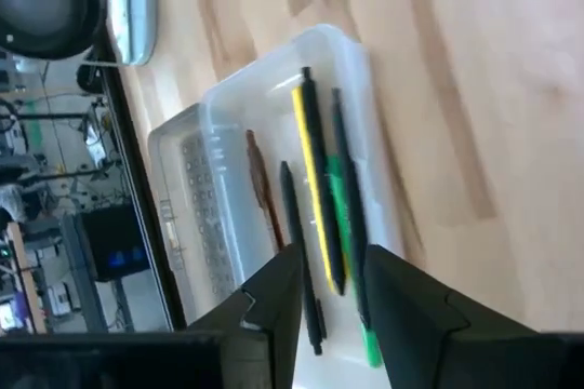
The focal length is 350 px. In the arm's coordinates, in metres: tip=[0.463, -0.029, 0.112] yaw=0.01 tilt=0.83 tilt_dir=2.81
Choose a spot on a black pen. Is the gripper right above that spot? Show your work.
Black pen: at (312, 303)
Spot straight below the gripper: (469, 218)
Error right in the picture ≈ -0.106 m
Error up in the picture ≈ -0.073 m
Picture right, in the arm's axes = (cos(yaw), sin(yaw)) = (cos(0.01), sin(0.01)) = (1.000, 0.010)
Picture up, in the arm's axes = (-sin(yaw), cos(yaw)) = (-0.010, 1.000)
Move = error right × picture right + error up × picture up = -0.106 × (1.000, 0.010) + (-0.073) × (-0.010, 1.000) = (-0.105, -0.074) m
Target = tip + move = (0.463, -0.029) + (-0.105, -0.074) = (0.358, -0.103) m
Distance to move = √((-0.105)² + (-0.074)²) = 0.128 m
Lined up (within 0.02 m)? 0.128 ≥ 0.02, so no
